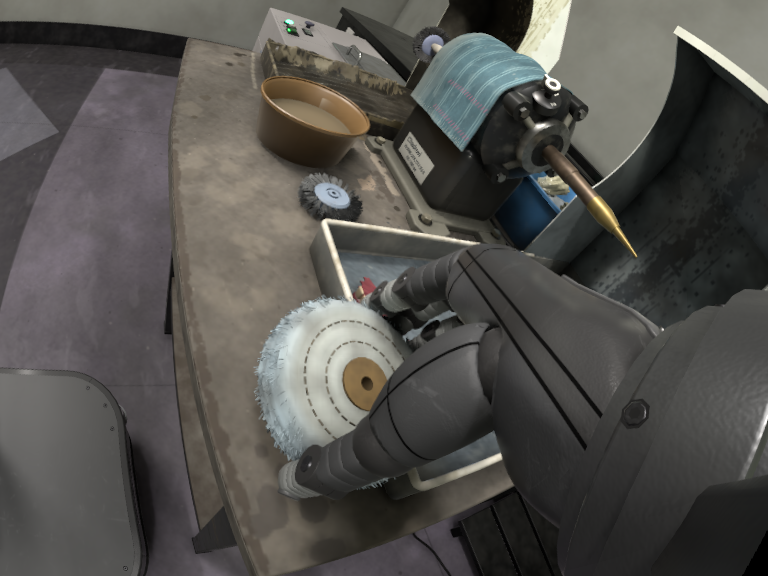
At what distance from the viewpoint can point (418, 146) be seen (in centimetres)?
41.9

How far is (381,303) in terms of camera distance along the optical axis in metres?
0.167

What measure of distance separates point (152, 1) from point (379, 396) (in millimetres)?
2739

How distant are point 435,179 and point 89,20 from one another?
8.790ft

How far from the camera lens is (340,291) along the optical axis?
0.246m

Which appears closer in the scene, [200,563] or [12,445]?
[12,445]

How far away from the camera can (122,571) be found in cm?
39.8

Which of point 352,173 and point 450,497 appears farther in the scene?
point 352,173

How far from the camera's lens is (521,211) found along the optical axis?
0.470 m

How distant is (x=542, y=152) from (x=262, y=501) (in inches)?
14.10

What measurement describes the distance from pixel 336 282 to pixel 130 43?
105.92 inches

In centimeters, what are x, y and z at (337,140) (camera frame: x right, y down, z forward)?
(-4.4, -13.9, 34.4)

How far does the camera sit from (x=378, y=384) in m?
0.150

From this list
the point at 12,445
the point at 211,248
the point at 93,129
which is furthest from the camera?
the point at 93,129

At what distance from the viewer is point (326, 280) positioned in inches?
10.38

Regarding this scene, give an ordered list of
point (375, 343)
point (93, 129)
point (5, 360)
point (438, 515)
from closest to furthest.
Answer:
point (375, 343) < point (438, 515) < point (5, 360) < point (93, 129)

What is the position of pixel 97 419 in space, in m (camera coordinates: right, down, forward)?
(-0.518, 0.238, 0.534)

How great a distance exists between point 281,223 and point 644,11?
1.611 metres

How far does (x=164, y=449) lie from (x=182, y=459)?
0.166 feet

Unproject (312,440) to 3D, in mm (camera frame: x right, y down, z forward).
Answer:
(-24, 51, 120)

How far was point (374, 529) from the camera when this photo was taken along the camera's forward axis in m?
0.180

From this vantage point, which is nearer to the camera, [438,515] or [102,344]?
[438,515]

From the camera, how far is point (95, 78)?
1465 mm
